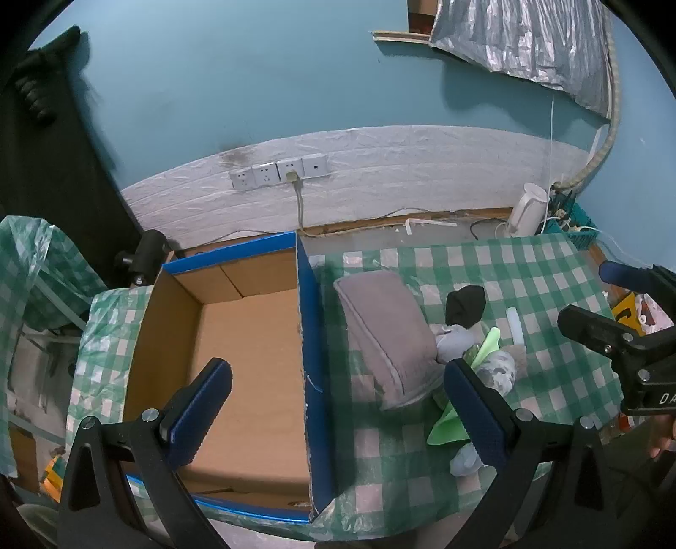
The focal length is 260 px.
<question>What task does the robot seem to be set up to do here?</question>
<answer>It seems to be sorting or packing cloth items from the table into a box.</answer>
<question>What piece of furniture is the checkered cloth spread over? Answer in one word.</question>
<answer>Table</answer>
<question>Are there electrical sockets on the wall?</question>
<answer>Yes, there are.</answer>
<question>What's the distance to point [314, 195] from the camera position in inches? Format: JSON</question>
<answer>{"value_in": 35.1}</answer>
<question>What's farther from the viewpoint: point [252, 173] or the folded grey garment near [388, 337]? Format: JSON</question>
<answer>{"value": "point [252, 173]"}</answer>
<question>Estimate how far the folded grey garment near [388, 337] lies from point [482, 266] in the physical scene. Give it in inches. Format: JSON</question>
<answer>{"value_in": 9.5}</answer>
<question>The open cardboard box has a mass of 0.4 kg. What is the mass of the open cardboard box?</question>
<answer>0.4 kg</answer>
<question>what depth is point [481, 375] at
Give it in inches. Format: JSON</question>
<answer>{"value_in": 10.0}</answer>
